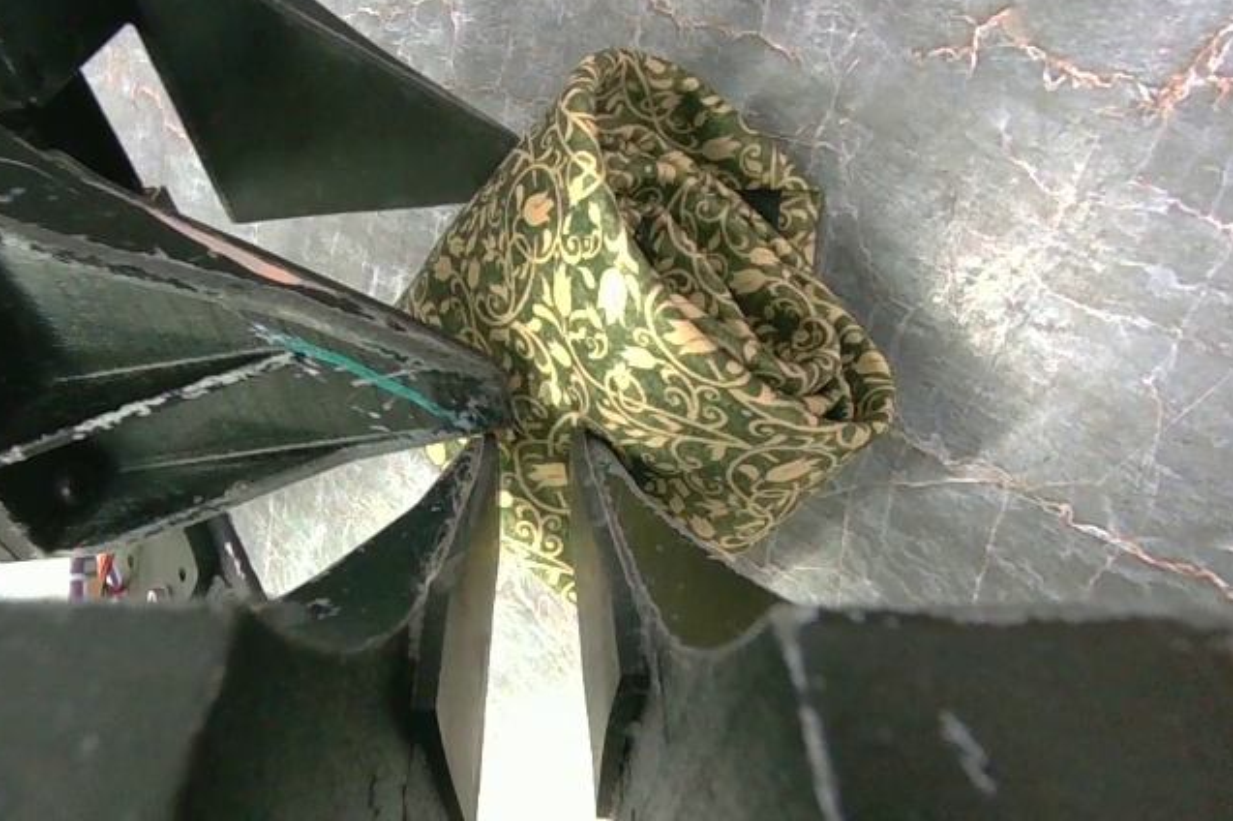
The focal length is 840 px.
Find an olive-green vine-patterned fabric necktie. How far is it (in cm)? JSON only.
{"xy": [618, 270], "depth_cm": 12.0}
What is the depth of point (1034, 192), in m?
0.136
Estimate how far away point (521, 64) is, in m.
0.219
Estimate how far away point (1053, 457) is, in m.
0.134
